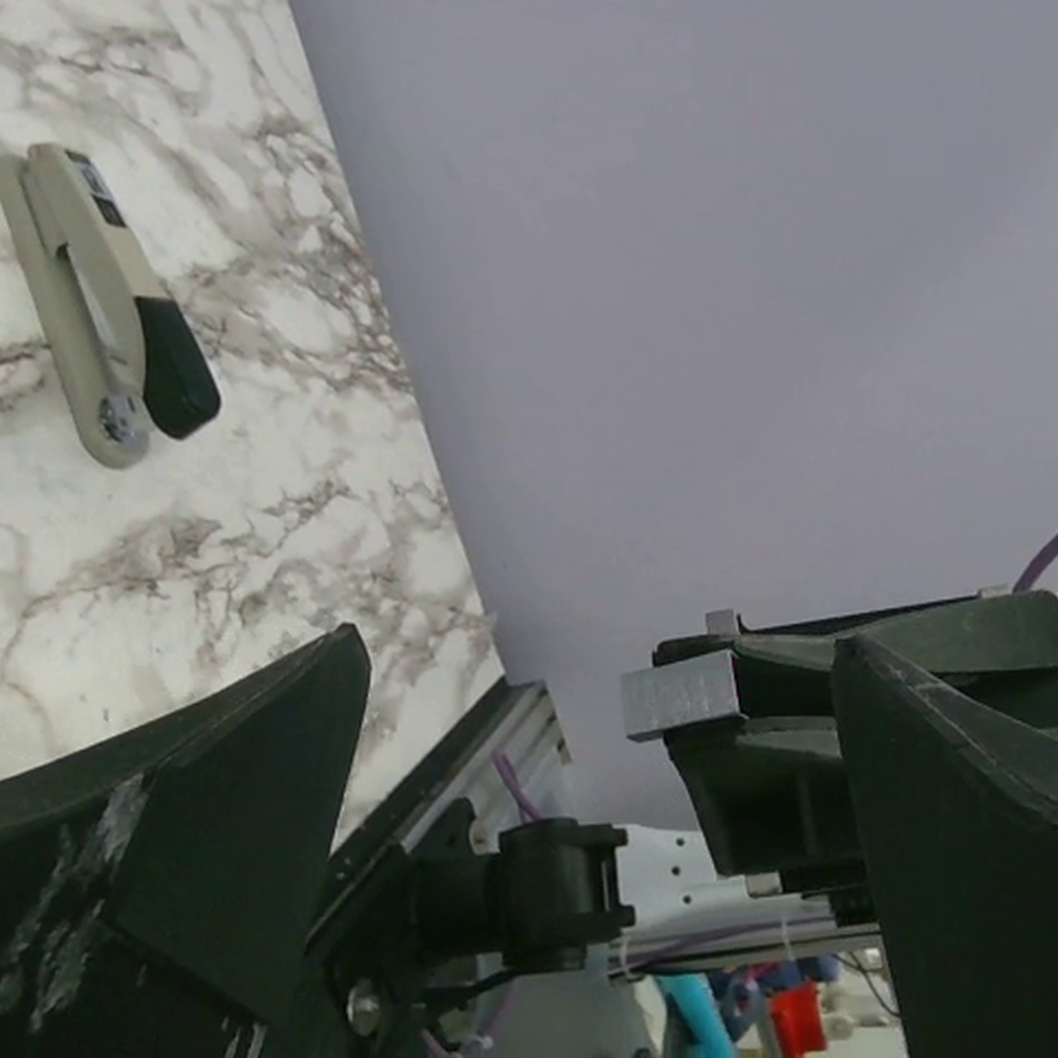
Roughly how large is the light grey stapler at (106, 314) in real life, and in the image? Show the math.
Physical size ≈ 14.0 cm
Edge pixels: (37, 146), (154, 427)
Apparent size = √((154 - 37)² + (427 - 146)²) = 304 px
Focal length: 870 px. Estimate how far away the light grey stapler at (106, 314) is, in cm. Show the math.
Distance = focal length × physical size / apparent size = 870 × 14.0 / 304 = 40.1 cm
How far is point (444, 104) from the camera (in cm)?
75.9
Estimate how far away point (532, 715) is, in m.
0.837
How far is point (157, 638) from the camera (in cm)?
43.1
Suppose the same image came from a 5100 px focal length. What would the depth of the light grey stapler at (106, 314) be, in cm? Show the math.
Distance = focal length × physical size / apparent size = 5100 × 14.0 / 304 = 234.9 cm
